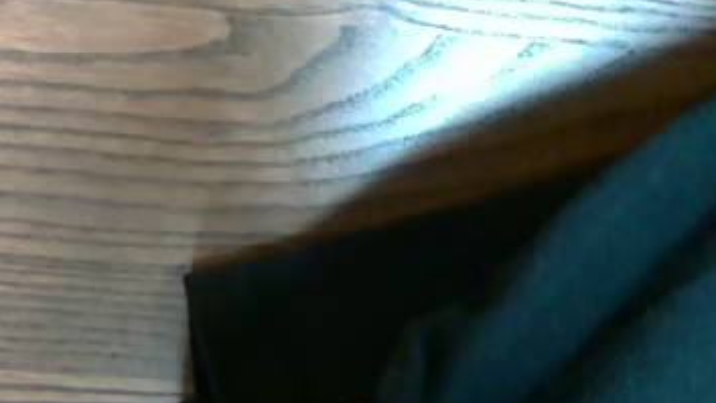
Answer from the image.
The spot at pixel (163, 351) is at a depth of 8.8 in.
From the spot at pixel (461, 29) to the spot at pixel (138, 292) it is 5.4 in.
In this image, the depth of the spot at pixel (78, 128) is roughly 8.4 in.
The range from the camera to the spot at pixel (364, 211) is 8.6 in.
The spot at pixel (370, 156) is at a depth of 8.5 in.
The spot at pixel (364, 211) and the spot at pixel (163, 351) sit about 3.2 in from each other.
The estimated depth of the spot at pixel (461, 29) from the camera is 8.3 in.
